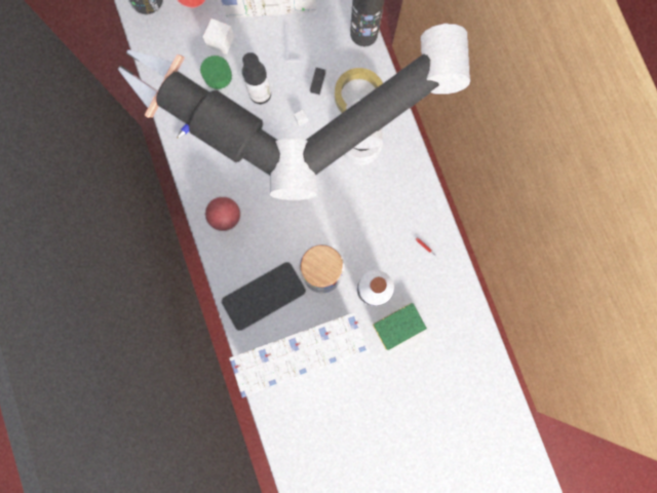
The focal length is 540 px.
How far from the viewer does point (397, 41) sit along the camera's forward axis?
203.8 centimetres

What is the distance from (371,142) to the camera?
3.210 ft

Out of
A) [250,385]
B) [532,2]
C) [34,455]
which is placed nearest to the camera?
[34,455]

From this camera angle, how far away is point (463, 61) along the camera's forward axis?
0.718 metres

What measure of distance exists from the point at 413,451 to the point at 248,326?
1.289 feet

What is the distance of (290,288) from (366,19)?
0.537 metres

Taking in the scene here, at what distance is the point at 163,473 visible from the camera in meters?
1.097

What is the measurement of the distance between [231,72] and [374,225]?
1.397 ft

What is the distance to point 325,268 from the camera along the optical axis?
917mm

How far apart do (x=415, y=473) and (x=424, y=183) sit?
0.565 meters

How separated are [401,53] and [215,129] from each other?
150.0 cm

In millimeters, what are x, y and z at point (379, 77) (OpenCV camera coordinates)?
(104, -345, 1096)

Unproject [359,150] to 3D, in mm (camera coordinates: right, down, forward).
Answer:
(62, -189, 1057)

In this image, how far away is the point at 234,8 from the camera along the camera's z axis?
1.108 metres

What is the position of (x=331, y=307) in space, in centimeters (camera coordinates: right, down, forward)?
(0.6, 12.0, 105.2)

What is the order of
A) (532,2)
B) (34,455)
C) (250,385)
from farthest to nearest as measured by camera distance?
(532,2)
(250,385)
(34,455)

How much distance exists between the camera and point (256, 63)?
97.2 cm

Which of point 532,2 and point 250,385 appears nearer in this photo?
point 250,385

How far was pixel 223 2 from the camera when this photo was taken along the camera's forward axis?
108.4 centimetres

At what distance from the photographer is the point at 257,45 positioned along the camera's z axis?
3.709ft

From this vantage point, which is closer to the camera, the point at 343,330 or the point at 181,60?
the point at 181,60

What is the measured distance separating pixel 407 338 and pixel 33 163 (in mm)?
763
